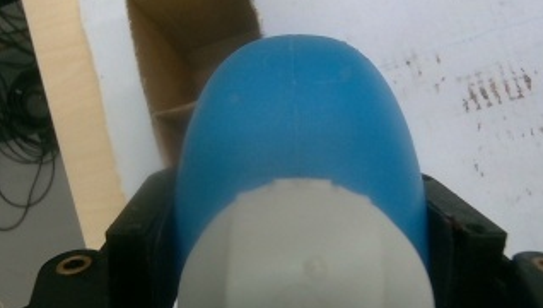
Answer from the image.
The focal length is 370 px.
(1) please estimate depth for the blue bottle at <299, 134>
Solution: 7.1 centimeters
(2) How far does the camera sit from the open box at <183, 40>?
Solution: 40.2 centimeters
(3) In terms of distance from the camera, does pixel <163, 70> exceed pixel <477, 43>? Yes or no?
Solution: no
(4) Which one's nearer, pixel <6, 161> or pixel <98, 65>?
Solution: pixel <98, 65>
(5) Taking depth into account, what's the distance between the open box at <183, 40> and the blue bottle at <299, 134>?
Solution: 36.6 centimeters
(6) Need depth of pixel <104, 24> from the camera.
Solution: 46.1 centimeters
